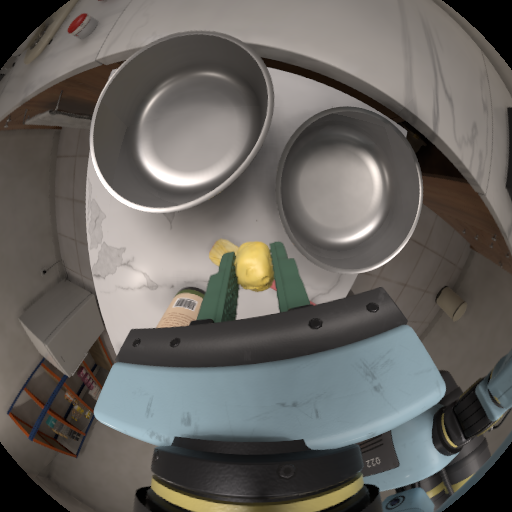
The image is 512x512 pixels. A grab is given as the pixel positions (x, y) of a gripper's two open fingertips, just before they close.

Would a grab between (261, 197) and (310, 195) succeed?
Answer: Yes

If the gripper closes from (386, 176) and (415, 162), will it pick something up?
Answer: Yes

